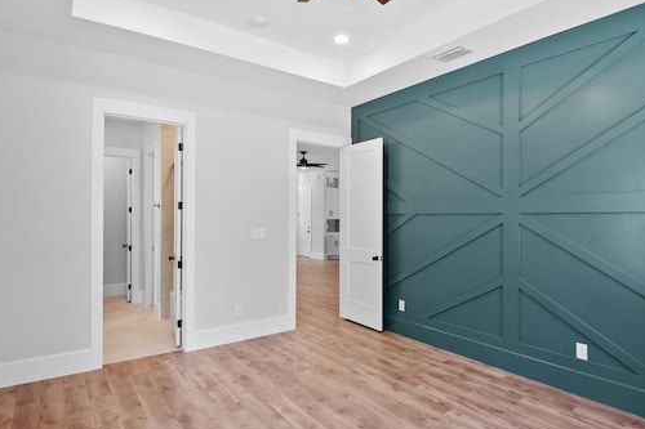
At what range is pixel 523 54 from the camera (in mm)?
3550

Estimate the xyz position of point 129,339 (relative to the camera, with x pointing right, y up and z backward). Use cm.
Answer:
(-219, -143, -462)

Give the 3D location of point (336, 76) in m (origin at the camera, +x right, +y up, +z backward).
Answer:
(0.17, 1.64, -4.72)

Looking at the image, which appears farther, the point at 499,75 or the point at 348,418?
the point at 499,75

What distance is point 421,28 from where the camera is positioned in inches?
150

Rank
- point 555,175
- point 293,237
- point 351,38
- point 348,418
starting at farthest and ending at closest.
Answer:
1. point 293,237
2. point 351,38
3. point 555,175
4. point 348,418

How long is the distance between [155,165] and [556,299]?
17.2 feet

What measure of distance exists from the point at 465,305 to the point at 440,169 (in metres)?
1.50

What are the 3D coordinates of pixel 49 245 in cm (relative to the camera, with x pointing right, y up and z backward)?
(-238, -27, -360)

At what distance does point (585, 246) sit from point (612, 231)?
232mm

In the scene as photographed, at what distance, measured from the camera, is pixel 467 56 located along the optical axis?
3807 mm

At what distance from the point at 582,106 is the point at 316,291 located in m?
5.43

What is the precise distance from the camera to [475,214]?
3960 mm

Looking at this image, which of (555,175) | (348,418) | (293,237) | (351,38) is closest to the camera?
(348,418)

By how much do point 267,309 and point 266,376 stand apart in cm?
130

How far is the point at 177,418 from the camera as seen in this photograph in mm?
2854

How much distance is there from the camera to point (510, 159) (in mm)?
3638

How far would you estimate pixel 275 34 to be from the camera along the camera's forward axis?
4.10 m

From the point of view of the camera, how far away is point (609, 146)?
2.97 meters

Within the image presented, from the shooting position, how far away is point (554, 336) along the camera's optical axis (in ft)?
10.7

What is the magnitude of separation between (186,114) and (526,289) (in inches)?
150

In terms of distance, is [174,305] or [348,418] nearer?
[348,418]

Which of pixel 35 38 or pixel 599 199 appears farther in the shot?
pixel 35 38
